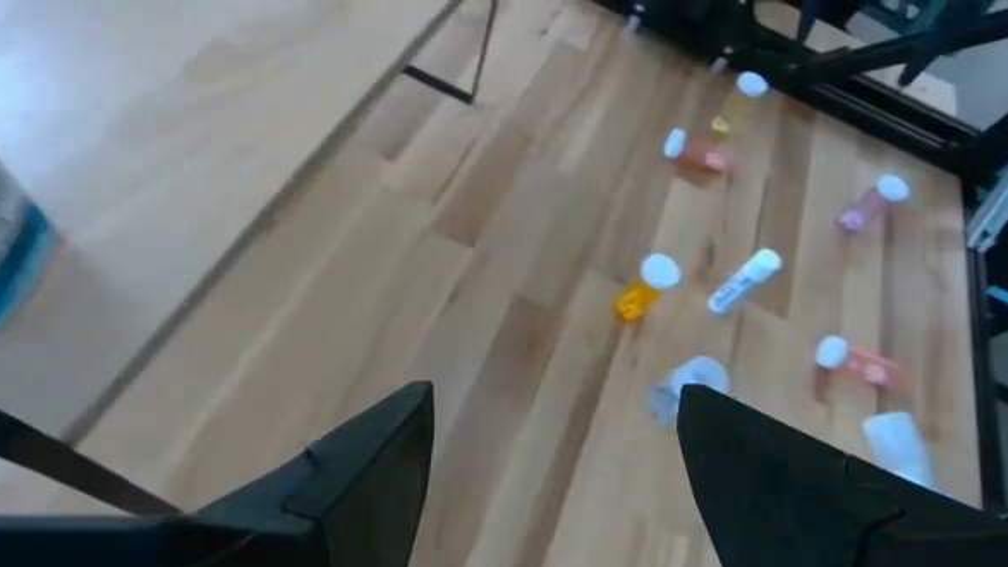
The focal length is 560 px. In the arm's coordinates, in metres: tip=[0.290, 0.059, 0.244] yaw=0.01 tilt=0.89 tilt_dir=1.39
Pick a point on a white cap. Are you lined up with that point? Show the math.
White cap: pixel (660, 272)
Going straight down, the gripper lands at: (438, 556)
Error right in the image ≈ 0.137 m
Error up in the image ≈ 0.180 m
Image right, in the arm's axes = (cos(yaw), sin(yaw)) = (cos(0.01), sin(0.01)) = (1.000, 0.010)
Image up, in the arm's axes = (-sin(yaw), cos(yaw)) = (-0.010, 1.000)
Move = error right * image right + error up * image up = 0.137 * (1.000, 0.010) + 0.180 * (-0.010, 1.000) = (0.135, 0.181) m
Target = tip + move = (0.290, 0.059) + (0.135, 0.181) = (0.425, 0.240) m
Distance to move = sqrt(0.135^2 + 0.181^2) = 0.226 m
Lined up (within 0.02 m)? 0.226 >= 0.02, so no
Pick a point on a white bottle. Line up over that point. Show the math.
White bottle: pixel (763, 265)
Going straight down, the gripper lands at: (438, 556)
Error right in the image ≈ 0.216 m
Error up in the image ≈ 0.192 m
Image right, in the arm's axes = (cos(yaw), sin(yaw)) = (cos(0.01), sin(0.01)) = (1.000, 0.010)
Image up, in the arm's axes = (-sin(yaw), cos(yaw)) = (-0.010, 1.000)
Move = error right * image right + error up * image up = 0.216 * (1.000, 0.010) + 0.192 * (-0.010, 1.000) = (0.214, 0.194) m
Target = tip + move = (0.290, 0.059) + (0.214, 0.194) = (0.504, 0.253) m
Distance to move = sqrt(0.214^2 + 0.194^2) = 0.289 m
Lined up before the move (within 0.02 m)? 0.289 >= 0.02, so no
